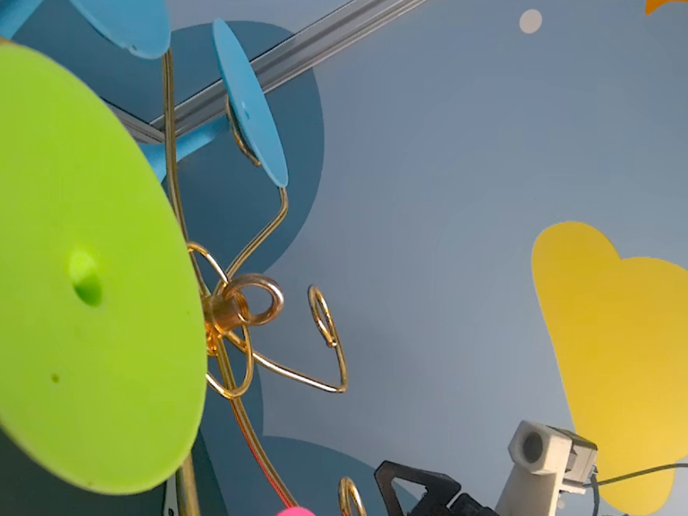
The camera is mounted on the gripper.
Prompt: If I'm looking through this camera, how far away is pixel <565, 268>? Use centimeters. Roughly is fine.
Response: Depth: 74 cm.

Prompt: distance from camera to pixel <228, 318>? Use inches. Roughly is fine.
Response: It's 7 in away.

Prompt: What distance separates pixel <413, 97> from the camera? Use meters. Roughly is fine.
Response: It's 0.77 m away.

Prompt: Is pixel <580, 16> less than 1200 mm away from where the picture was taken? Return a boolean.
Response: True

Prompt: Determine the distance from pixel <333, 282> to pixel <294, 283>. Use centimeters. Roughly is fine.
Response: I'd say 6 cm.

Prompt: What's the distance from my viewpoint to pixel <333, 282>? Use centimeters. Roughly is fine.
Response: Depth: 78 cm.

